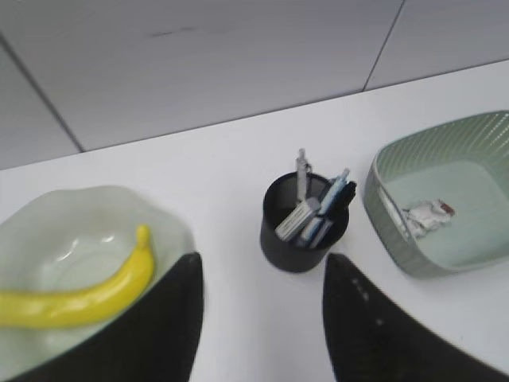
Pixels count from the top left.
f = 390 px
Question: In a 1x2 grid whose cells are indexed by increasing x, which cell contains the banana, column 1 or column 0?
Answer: Column 0.

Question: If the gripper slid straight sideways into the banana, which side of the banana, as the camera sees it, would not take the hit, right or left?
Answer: Left.

